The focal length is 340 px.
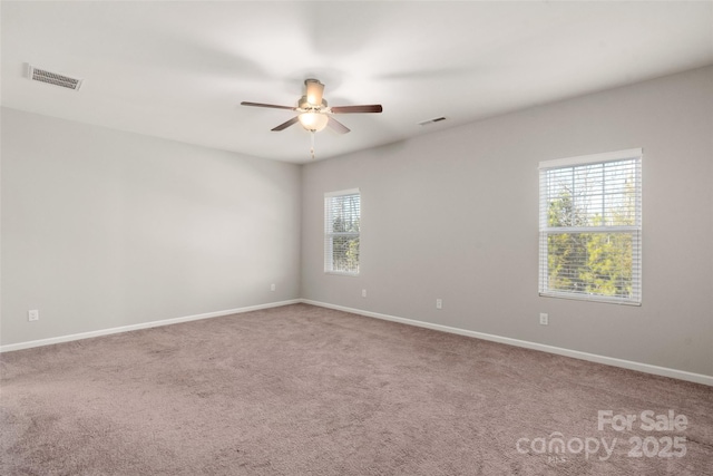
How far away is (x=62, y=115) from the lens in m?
4.00

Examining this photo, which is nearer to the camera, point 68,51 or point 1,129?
point 68,51

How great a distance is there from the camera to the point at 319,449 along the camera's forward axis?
1.97 meters

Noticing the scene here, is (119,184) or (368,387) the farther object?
(119,184)

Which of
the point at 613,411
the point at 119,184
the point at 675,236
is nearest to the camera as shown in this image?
the point at 613,411

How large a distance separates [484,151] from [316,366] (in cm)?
315

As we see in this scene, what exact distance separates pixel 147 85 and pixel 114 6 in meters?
1.15

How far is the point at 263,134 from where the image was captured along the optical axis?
472 centimetres

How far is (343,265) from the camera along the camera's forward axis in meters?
5.99

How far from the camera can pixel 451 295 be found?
177 inches

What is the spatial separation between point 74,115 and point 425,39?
4.09m

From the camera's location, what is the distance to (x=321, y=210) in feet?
20.7

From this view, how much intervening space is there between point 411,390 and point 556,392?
113cm

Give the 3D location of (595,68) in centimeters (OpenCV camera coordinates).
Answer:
(204, -145, 293)

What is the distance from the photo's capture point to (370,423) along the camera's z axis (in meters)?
2.25

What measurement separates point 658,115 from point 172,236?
584 centimetres

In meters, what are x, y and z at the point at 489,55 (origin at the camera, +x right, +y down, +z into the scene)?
(1.06, -1.45, 2.71)

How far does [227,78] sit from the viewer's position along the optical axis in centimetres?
308

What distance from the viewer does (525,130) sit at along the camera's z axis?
386 centimetres

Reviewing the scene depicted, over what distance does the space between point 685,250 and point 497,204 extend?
67.0 inches

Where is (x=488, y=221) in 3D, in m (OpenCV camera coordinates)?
(1.61, -0.20, 4.17)

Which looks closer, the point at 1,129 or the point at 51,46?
the point at 51,46

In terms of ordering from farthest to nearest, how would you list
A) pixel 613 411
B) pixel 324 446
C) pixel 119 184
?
pixel 119 184
pixel 613 411
pixel 324 446
